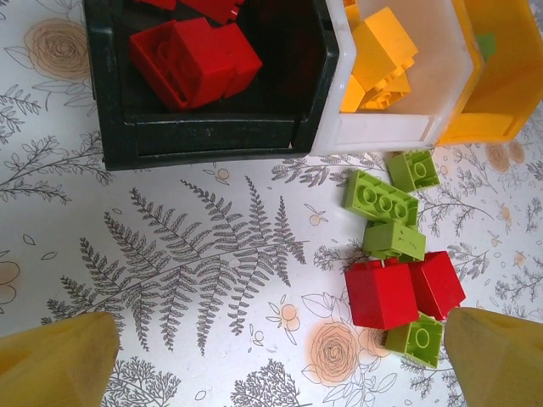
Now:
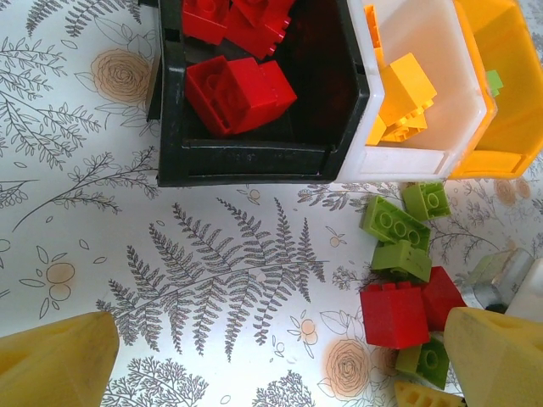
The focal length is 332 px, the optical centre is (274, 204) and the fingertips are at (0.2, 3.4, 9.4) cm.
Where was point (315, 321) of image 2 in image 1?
[296, 306]
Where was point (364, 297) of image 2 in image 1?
[349, 276]
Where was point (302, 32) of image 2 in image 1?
out of view
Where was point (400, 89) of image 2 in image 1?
[376, 47]
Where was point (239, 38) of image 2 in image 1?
[196, 2]
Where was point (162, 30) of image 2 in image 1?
out of view
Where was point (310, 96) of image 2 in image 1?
[277, 62]
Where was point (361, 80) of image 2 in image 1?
[328, 37]
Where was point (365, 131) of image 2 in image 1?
[337, 96]
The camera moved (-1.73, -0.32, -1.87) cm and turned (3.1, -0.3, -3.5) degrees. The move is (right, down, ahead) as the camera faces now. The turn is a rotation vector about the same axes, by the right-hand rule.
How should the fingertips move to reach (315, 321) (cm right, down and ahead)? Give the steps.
In image 1: (296, 306)
Lens distortion: small
With the camera's turn undone = (296, 306) rotated by (-3.1, 0.3, 3.5) degrees = (291, 327)
Disparity in x = 291 - 315 = -24 px
Pixels from centre = 291 - 274 = 17 px
Depth = (focal length * move right - pixels from centre * move ahead) / disparity = (332 * (-1.73) - 17 * (-1.87)) / (-24) = (-574.36 - (-31.79)) / (-24) = -542.57 / (-24) = 22.6 cm
Right of the camera = (x - centre x) * depth / focal length = (315 - 274) * 22.6 / 332 = 2.8 cm
Down from the camera = (y - centre y) * depth / focal length = (321 - 204) * 22.6 / 332 = 8.0 cm
Offset = (right, down, depth) - fingertips = (2.8, 8.0, 22.6) - (0.2, 3.4, 9.4) = (2.6, 4.6, 13.2) cm
Between the fingers? no
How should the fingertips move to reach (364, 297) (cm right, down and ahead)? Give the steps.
In image 1: (349, 276)
Lens distortion: small
With the camera's turn undone = (349, 276) rotated by (-3.1, 0.3, 3.5) degrees = (347, 300)
Disparity in x = 347 - 364 = -17 px
Pixels from centre = 347 - 274 = 73 px
Depth = (focal length * move right - pixels from centre * move ahead) / disparity = (332 * (-1.73) - 73 * (-1.87)) / (-17) = (-574.36 - (-136.51)) / (-17) = -437.85 / (-17) = 25.8 cm
Right of the camera = (x - centre x) * depth / focal length = (364 - 274) * 25.8 / 332 = 7.0 cm
Down from the camera = (y - centre y) * depth / focal length = (297 - 204) * 25.8 / 332 = 7.2 cm
Offset = (right, down, depth) - fingertips = (7.0, 7.2, 25.8) - (0.2, 3.4, 9.4) = (6.8, 3.8, 16.4) cm
Between the fingers? no
